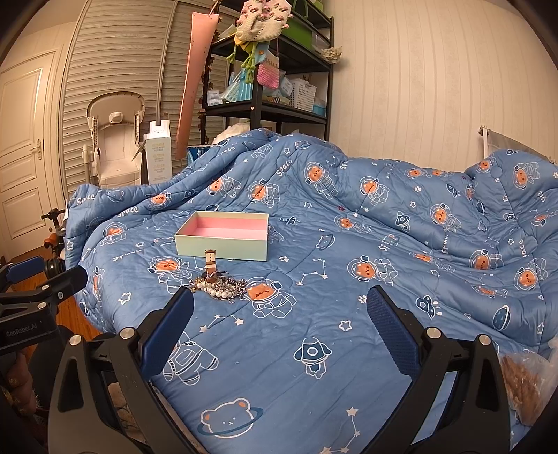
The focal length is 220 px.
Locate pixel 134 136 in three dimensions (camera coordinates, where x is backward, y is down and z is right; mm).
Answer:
(-1255, -674, -1097)

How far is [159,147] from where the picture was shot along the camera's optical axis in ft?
2.550

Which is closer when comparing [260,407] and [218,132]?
[260,407]

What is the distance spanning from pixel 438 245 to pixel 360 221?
10.41 inches

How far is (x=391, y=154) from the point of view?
49.83 inches

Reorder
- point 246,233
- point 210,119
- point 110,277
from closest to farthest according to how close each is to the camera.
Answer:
1. point 110,277
2. point 246,233
3. point 210,119

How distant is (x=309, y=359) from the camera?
23.0 centimetres

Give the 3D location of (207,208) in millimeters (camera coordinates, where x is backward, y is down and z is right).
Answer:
(-679, -55, -233)

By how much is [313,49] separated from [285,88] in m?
0.414

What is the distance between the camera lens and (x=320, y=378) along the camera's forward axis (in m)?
0.203

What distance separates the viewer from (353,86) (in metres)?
1.264

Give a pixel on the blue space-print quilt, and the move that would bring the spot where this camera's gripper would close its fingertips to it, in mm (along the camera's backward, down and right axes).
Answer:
(348, 307), offset (-194, 100, 114)

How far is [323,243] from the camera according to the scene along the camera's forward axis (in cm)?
51.2

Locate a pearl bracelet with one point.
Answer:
[213, 291]

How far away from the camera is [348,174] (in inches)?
26.79

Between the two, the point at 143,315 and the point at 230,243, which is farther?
the point at 230,243

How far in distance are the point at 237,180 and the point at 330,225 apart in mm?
324

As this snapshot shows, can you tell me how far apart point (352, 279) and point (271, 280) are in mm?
159

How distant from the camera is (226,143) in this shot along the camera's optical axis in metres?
0.793
